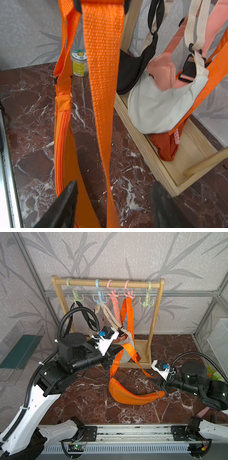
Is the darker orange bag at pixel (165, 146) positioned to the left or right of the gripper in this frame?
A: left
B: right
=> B
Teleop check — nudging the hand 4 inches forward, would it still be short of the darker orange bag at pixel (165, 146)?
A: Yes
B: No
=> A
